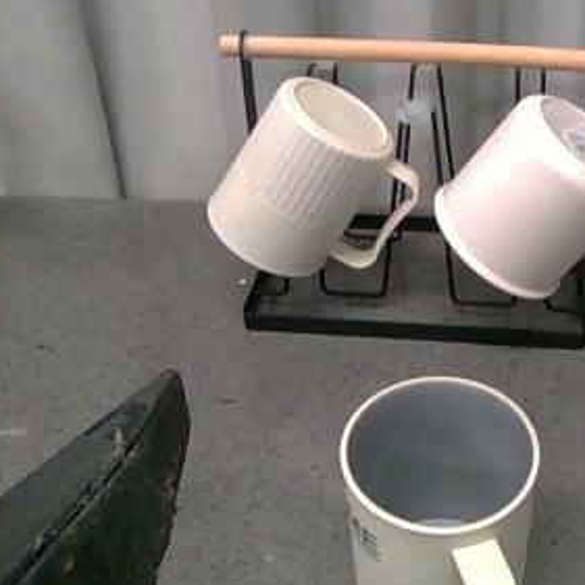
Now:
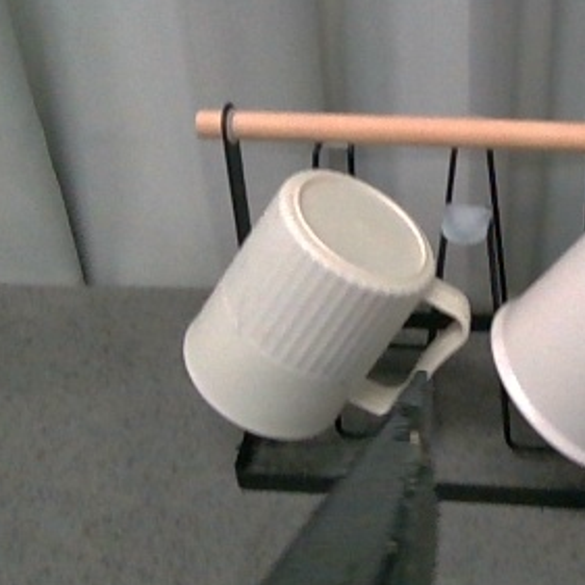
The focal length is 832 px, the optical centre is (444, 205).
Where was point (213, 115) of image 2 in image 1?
[232, 38]
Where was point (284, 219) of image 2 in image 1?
[283, 103]
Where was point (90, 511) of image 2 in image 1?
[133, 341]
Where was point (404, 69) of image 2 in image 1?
[380, 19]
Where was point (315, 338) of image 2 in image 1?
[304, 190]
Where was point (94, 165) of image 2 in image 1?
[133, 97]
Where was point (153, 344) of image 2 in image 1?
[177, 238]
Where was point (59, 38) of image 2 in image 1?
out of view
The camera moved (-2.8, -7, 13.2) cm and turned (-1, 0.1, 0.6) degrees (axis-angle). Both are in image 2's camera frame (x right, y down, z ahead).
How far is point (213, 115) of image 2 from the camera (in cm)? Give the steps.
Same point in image 1: (232, 38)
Lens distortion: small
Without the rotation = (232, 38) rotated by (1, -0.1, -0.6) degrees = (228, 25)
Shift in y = 25 − 115 = -90 px
Pixels from centre = 25 − 205 = -180 px
Depth = (focal length × move down − pixels from centre × move ahead) ÷ shift = (832 × (-7) − (-180) × 13.2) ÷ (-90) = (-5824 − (-2376)) ÷ (-90) = -3448 ÷ (-90) = 38.3 cm
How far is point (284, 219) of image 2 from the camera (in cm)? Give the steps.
Same point in image 1: (283, 103)
Lens distortion: small
Without the rotation = (283, 103) rotated by (1, -0.1, -0.6) degrees = (280, 90)
Shift in y = 90 − 219 = -129 px
Pixels from centre = 90 − 205 = -115 px
Depth = (focal length × move down − pixels from centre × move ahead) ÷ shift = (832 × (-7) − (-115) × 13.2) ÷ (-129) = (-5824 − (-1518)) ÷ (-129) = -4306 ÷ (-129) = 33.4 cm
